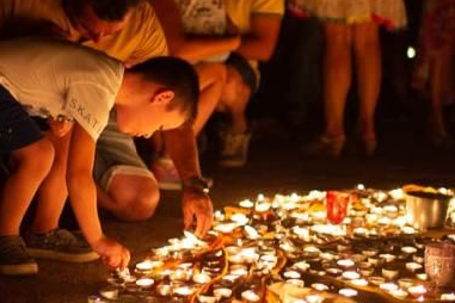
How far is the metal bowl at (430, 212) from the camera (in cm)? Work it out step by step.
Endpoints: (405, 199), (450, 199)
Real size ≈ 18.3 cm
Apparent size = 450 - 405 = 45 px
Focal length ≈ 1030 px
Depth = focal length · real size / apparent size = 1030 · 18.3 / 45 = 418.9 cm
